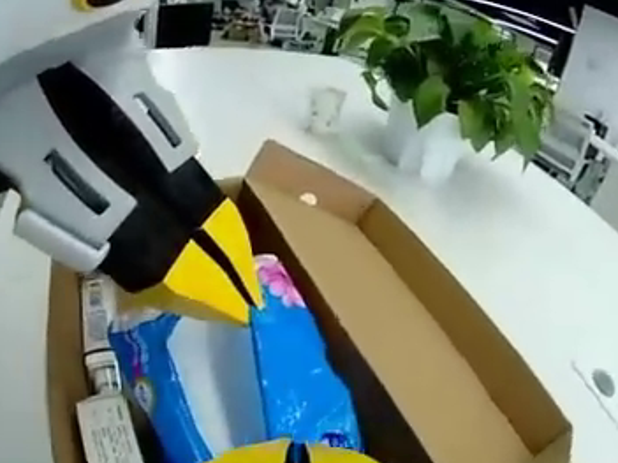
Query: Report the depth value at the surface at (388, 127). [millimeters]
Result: From the viewpoint of this photo, the surface at (388, 127) is 640 mm away.
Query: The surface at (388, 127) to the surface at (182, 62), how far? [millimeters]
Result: The distance of the surface at (388, 127) from the surface at (182, 62) is about 799 mm.
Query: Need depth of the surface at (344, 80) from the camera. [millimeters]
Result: Along the camera's viewing axis, the surface at (344, 80) is 1203 mm out.
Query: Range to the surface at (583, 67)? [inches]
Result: In camera coordinates, the surface at (583, 67) has a depth of 148.6 in.
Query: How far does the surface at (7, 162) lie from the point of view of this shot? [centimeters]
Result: The camera sees the surface at (7, 162) at a depth of 7.9 cm.
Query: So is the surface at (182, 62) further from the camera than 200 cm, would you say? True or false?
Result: false
